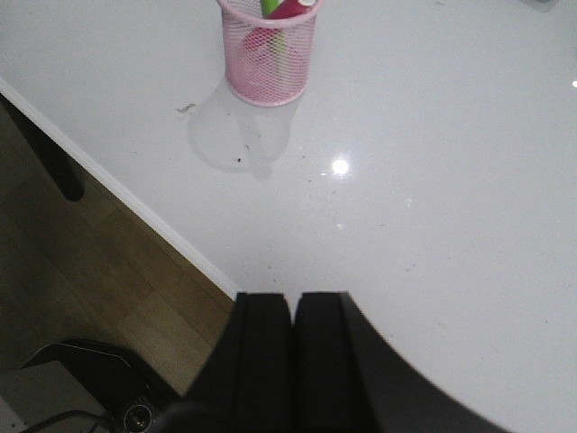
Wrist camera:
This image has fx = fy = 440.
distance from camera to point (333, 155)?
40.2 cm
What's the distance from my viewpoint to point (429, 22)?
49.0 cm
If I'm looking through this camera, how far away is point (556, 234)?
37.9 cm
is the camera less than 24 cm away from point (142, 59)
no
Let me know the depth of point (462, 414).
7.2 cm
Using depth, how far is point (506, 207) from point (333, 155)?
15.6 cm
